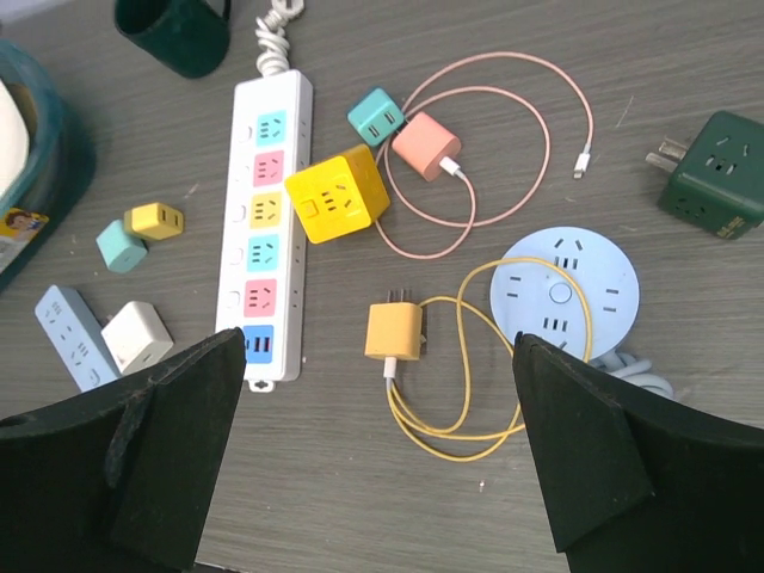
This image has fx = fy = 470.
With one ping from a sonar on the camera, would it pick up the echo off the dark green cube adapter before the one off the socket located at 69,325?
Yes.

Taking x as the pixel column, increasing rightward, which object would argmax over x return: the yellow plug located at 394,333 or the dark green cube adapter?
The dark green cube adapter.

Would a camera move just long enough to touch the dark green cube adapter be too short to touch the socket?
Yes.

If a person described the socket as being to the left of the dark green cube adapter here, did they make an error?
No.

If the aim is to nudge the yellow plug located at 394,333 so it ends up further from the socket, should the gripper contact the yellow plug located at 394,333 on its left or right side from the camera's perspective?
Left.

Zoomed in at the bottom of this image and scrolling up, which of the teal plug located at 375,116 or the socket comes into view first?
The socket.

